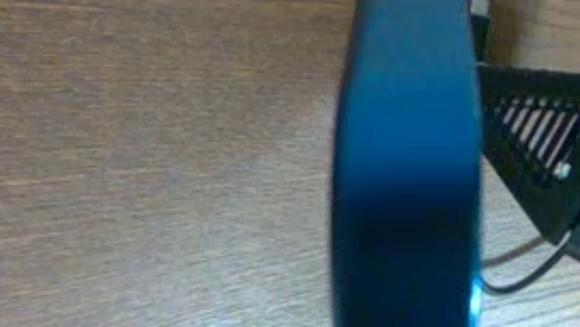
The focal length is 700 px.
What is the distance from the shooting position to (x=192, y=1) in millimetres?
240

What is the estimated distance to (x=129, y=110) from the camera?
9.48 inches

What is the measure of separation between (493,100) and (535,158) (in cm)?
2.9

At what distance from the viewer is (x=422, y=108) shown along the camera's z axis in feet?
0.195

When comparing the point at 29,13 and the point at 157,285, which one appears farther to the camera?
the point at 157,285

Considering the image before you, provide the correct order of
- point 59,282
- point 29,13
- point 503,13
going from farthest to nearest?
point 503,13 → point 59,282 → point 29,13

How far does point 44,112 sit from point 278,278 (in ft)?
0.356

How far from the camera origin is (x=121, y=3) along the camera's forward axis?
23.0 centimetres

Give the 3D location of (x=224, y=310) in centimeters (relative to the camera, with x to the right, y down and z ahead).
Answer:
(-2.3, 5.6, 27.9)

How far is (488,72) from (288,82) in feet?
0.252

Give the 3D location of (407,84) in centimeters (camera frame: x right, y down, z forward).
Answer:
(1.1, -0.7, 6.2)

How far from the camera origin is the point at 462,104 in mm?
60

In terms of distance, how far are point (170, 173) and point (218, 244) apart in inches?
1.35

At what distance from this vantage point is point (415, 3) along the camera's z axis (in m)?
0.073

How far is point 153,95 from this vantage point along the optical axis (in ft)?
0.797

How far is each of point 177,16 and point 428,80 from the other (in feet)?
0.616

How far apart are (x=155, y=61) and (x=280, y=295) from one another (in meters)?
0.107

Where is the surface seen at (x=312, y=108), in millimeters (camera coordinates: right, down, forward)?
(10, -21, 272)

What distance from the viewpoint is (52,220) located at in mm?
239

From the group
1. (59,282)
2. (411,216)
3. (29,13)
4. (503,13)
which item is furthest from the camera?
(503,13)

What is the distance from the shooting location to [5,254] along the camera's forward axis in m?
0.236

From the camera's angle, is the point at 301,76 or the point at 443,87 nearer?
the point at 443,87

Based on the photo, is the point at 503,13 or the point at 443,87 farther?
the point at 503,13
